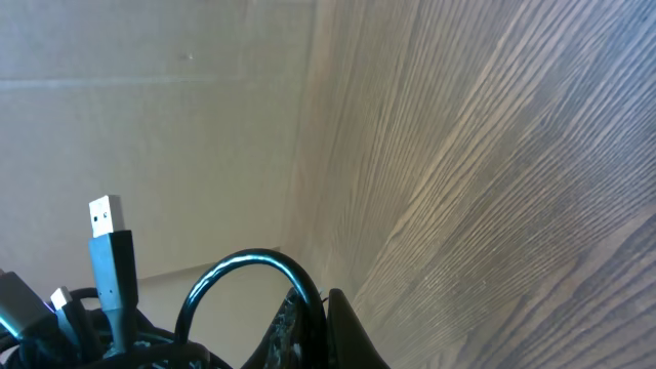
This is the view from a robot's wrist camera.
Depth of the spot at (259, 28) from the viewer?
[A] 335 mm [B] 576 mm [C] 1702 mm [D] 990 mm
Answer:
B
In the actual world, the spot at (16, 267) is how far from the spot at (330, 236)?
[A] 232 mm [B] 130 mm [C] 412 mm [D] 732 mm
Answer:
D
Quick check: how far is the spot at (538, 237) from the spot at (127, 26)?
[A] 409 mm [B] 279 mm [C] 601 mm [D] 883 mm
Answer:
C
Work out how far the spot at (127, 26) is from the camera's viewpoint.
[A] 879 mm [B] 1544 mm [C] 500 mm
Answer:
C
